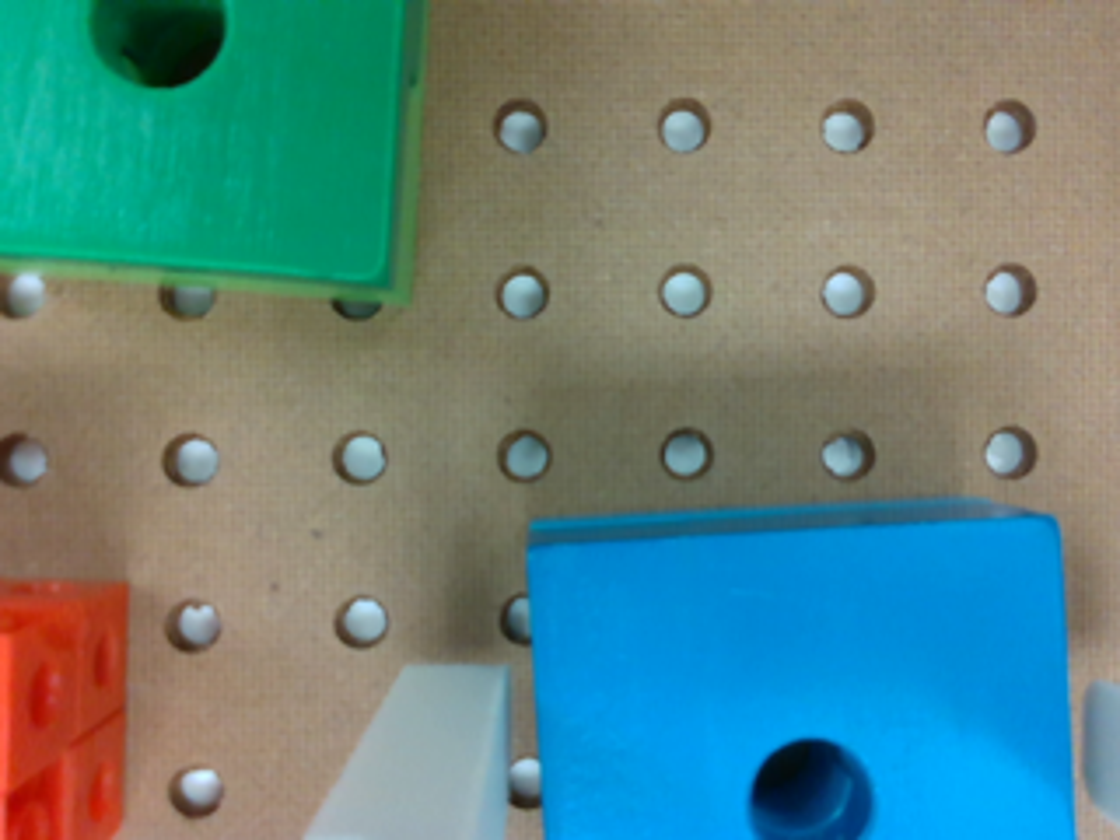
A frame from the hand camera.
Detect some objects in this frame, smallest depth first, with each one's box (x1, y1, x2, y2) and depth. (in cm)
green block: [0, 0, 427, 304], 13.3 cm
red plastic cube: [0, 606, 80, 791], 13.6 cm
red plastic cube: [63, 714, 126, 840], 15.4 cm

